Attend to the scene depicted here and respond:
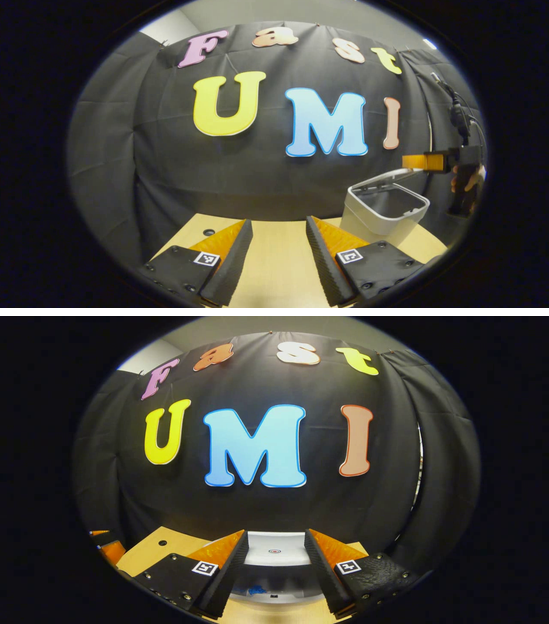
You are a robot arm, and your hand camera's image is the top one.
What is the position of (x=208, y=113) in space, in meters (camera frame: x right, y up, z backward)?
(-0.300, 0.212, -0.570)

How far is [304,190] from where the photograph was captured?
622 millimetres

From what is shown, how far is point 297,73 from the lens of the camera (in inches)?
22.66

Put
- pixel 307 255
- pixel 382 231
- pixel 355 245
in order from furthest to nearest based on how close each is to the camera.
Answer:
pixel 307 255 → pixel 382 231 → pixel 355 245

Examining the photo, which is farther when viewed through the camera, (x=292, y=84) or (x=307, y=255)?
(x=292, y=84)

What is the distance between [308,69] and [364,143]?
50.7 centimetres

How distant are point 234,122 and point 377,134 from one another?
733mm

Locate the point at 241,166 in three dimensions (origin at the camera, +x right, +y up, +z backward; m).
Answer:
(-0.142, -0.062, -0.603)

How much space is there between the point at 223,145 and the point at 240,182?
7.89 inches

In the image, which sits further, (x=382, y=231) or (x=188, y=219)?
(x=188, y=219)

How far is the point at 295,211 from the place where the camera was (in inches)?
24.92

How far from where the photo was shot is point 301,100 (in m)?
0.577

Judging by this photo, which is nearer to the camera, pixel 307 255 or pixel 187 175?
pixel 307 255

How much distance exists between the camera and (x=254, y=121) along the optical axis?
0.588 m

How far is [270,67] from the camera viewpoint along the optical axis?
56.9cm

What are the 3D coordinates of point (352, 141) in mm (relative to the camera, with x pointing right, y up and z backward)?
(368, 72, -596)

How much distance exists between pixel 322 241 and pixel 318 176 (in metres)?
0.556

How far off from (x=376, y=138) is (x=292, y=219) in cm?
65.5

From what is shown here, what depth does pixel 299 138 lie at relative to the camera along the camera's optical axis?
59.0cm

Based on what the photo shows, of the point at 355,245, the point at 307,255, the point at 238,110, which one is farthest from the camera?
the point at 238,110

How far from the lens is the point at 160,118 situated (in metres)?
0.563

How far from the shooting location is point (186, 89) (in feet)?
1.829

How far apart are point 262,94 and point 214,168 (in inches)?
17.40
